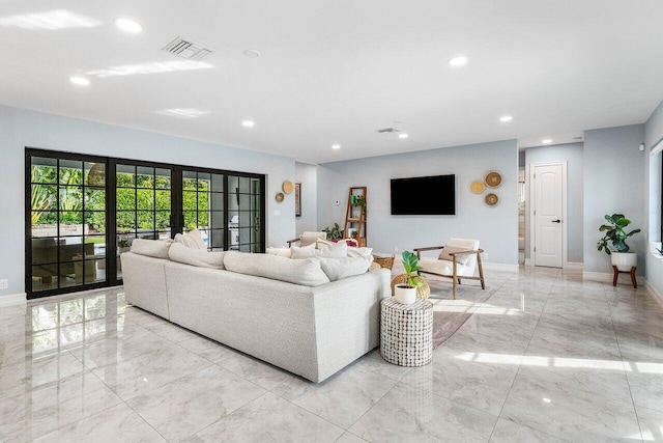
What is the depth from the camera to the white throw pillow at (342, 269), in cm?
252.9
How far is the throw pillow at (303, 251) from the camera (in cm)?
291.6
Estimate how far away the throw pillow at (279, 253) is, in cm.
362.7
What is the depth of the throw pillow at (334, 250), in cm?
279.7
